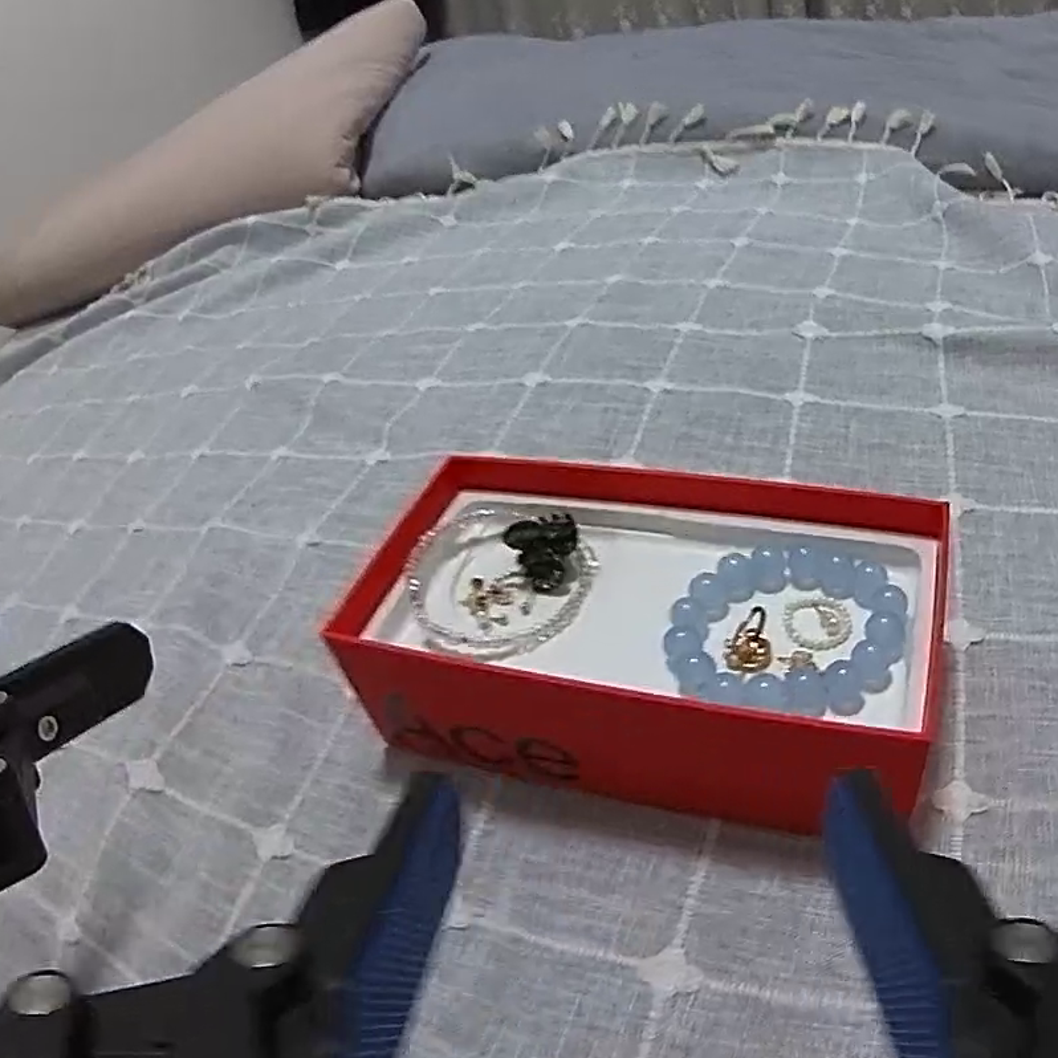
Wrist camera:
> With the red box at (660, 748) as the goal, is the required motion of the beige pillow at (279, 138) to the left or to the right in the image? Format: JSON
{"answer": "right"}
> which direction in depth does the red box at (660, 748) travel to get to the beige pillow at (279, 138): farther from the camera or closer to it? Format: JSON
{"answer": "farther"}
> Is the red box at (660, 748) narrow enough to fit between fingers with a 6.6 inches opening? Format: JSON
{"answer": true}
> If you start at the beige pillow at (279, 138) and move toward the red box at (660, 748) in the picture, do you go down or up? Format: JSON
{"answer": "down"}
